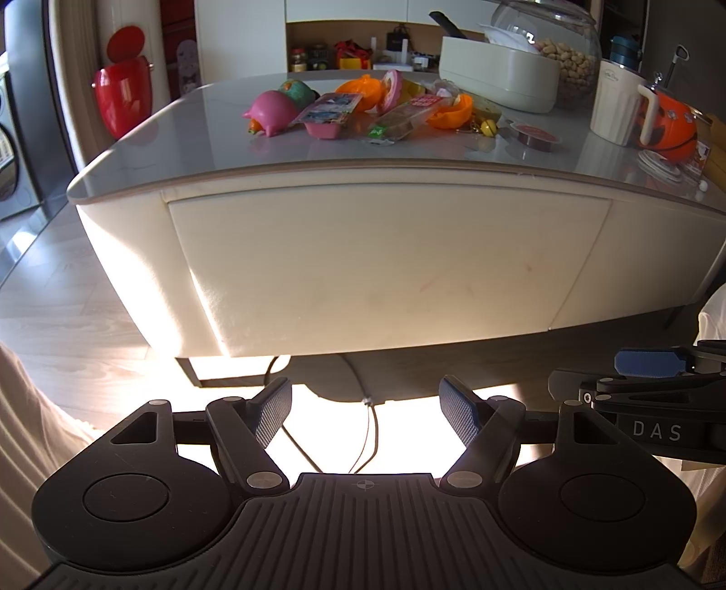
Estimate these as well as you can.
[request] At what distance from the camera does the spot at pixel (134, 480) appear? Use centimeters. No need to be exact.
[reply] 6 centimeters.
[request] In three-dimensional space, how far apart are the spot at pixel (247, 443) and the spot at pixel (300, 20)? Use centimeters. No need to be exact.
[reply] 179 centimeters.
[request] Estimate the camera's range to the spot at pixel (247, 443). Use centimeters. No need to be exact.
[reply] 8 centimeters.
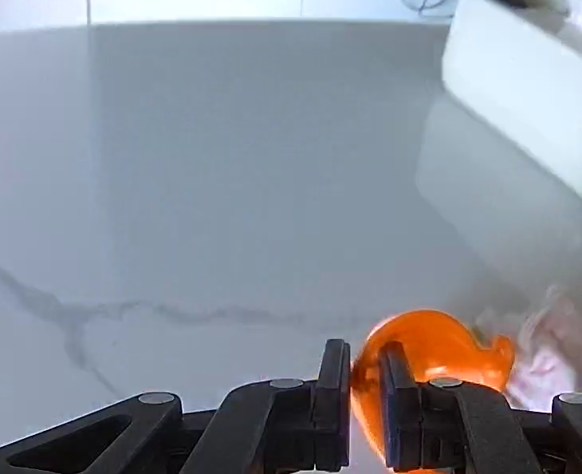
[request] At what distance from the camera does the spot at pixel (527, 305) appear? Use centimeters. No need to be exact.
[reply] 33 centimeters.
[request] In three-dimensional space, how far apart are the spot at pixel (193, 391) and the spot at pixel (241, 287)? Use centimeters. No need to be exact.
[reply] 7 centimeters.
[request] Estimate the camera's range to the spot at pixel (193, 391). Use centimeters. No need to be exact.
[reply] 27 centimeters.
